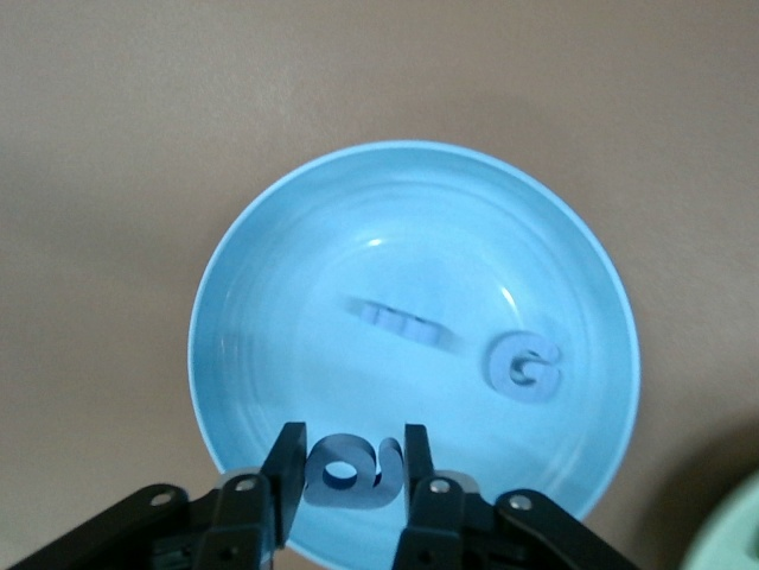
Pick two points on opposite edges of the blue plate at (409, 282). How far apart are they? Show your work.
True size ≈ 18.9 cm
Edge pixels: (199, 290), (637, 347)
Size in the image = √((637 - 199)² + (347 - 290)²) = 442 px
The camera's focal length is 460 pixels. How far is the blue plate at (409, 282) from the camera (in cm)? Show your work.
Distance = focal length × true size / size in the image = 460 × 18.9 / 442 = 19.7 cm
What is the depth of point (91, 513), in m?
0.26
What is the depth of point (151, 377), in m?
0.25
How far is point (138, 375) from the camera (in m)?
0.25
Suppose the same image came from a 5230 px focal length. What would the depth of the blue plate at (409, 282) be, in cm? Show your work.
Distance = focal length × true size / size in the image = 5230 × 18.9 / 442 = 223.6 cm
